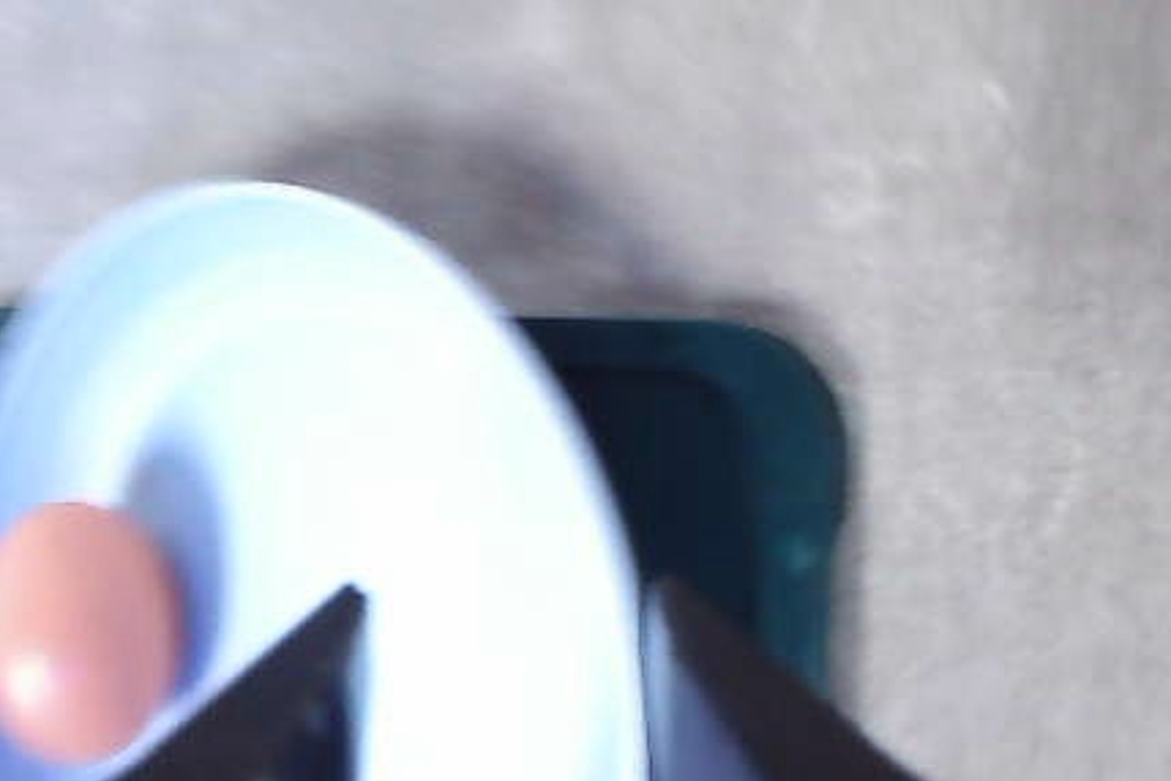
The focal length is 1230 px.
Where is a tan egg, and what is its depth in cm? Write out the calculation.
Pixel: (77, 602)
Edges: (76, 503), (76, 760)
Span in pixels = 760 - 503 = 257 px
True span: about 5.8 cm
Distance = focal length * true span / span in pixels = 1230 * 5.8 / 257 = 27.8 cm
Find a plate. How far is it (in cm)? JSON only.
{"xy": [252, 367], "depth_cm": 27.9}
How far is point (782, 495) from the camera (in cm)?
21.4
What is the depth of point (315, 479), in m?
0.271
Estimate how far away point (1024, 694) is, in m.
0.199
